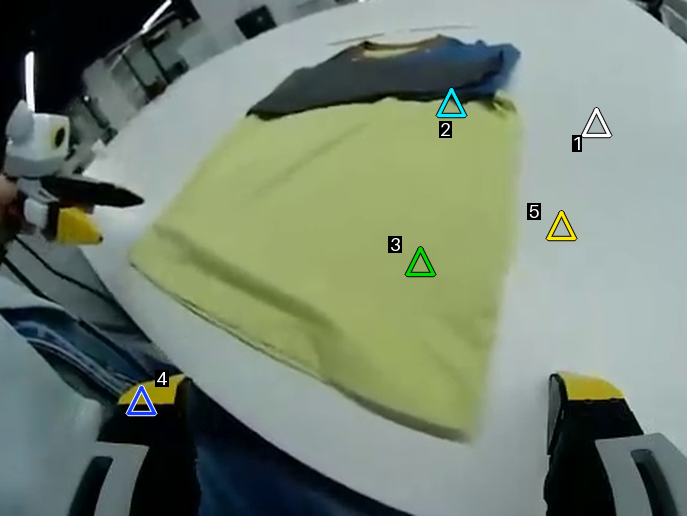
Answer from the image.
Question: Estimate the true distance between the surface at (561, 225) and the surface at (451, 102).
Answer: Estimated: 16.0 cm.

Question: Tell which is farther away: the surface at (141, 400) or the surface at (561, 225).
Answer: That would be the surface at (561, 225).

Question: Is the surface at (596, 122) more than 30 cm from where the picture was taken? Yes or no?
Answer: no

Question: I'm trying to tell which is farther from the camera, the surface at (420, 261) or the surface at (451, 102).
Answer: The surface at (451, 102).

